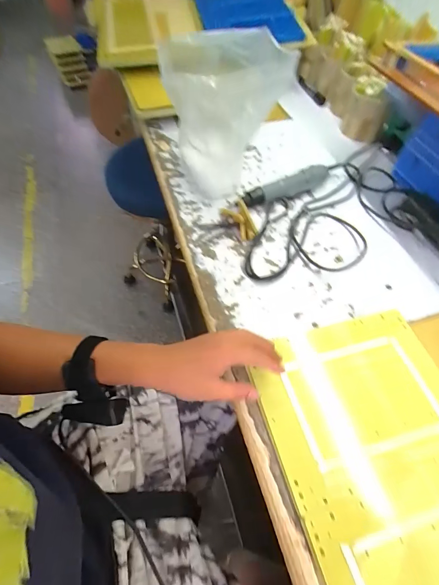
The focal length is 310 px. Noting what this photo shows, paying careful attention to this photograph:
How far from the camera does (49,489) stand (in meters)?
0.306

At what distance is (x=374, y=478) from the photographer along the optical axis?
34.7cm

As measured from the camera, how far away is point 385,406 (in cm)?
39.2

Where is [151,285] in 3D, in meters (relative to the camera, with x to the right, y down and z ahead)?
(-0.287, -0.028, 1.329)

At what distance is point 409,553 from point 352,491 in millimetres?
68

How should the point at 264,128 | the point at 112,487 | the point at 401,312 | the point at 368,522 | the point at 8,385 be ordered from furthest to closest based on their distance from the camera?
the point at 264,128 > the point at 401,312 > the point at 112,487 > the point at 8,385 > the point at 368,522

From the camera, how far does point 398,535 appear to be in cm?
31.9

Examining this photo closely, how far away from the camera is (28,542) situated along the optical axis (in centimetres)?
26.5

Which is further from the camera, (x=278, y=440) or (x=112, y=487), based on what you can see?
(x=112, y=487)

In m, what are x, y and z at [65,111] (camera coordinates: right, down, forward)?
(-1.055, -1.239, 2.148)

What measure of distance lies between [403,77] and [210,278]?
459 mm

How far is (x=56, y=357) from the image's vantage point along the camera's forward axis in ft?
1.158

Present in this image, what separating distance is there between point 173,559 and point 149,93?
2.978 feet

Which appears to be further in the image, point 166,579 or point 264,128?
point 264,128

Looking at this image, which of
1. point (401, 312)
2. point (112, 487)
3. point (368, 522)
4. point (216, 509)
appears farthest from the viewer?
point (216, 509)

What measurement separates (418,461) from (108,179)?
3.663 ft

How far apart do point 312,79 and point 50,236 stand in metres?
1.286

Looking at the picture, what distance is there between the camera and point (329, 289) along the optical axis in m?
0.493

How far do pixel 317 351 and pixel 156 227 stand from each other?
1.084 m

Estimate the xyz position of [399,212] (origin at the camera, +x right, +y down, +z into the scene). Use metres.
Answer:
(0.334, -0.148, 0.582)

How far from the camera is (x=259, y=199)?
1.889 feet

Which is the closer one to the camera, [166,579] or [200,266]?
[166,579]

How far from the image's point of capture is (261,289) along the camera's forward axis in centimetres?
48.8
